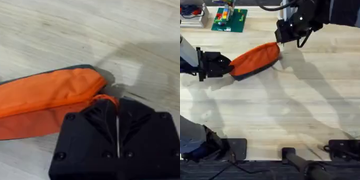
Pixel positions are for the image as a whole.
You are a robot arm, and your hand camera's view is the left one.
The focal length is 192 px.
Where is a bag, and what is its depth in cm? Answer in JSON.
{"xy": [25, 102], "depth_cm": 21.9}
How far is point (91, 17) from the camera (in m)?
0.284
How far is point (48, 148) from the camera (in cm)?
30.8
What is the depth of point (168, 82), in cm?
28.2
